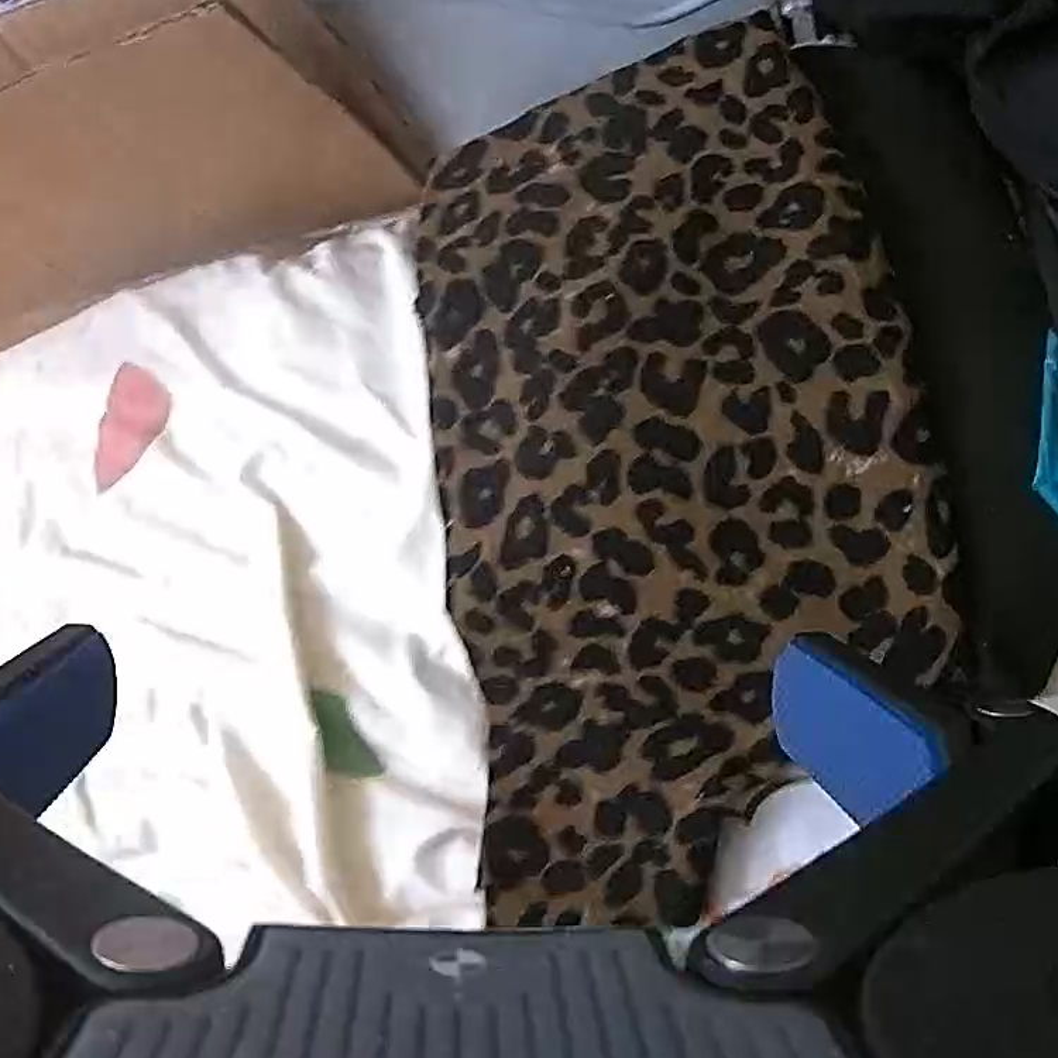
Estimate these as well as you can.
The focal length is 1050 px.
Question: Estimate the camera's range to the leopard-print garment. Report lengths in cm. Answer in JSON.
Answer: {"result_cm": 39.0}

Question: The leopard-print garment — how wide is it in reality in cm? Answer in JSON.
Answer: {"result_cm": 19.0}

